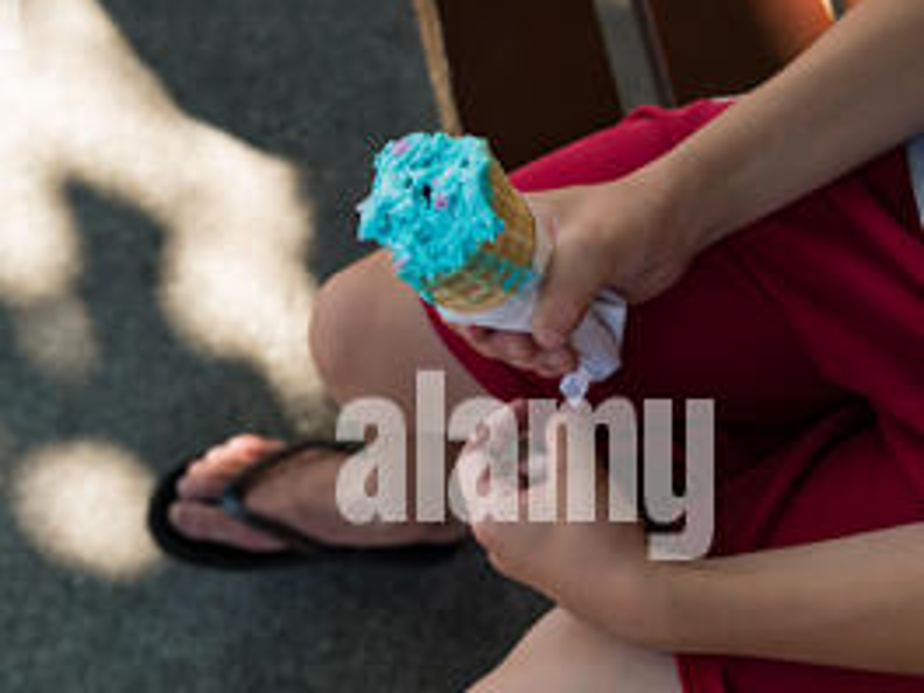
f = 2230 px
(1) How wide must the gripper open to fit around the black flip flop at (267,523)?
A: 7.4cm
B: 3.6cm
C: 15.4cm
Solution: A: 7.4cm
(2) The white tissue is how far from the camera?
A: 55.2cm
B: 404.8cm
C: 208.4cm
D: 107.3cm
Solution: D: 107.3cm
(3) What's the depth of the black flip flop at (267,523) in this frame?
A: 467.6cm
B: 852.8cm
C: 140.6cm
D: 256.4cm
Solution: C: 140.6cm
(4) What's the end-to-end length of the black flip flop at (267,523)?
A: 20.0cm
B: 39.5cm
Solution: A: 20.0cm
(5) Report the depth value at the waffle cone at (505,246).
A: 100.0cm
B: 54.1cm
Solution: A: 100.0cm
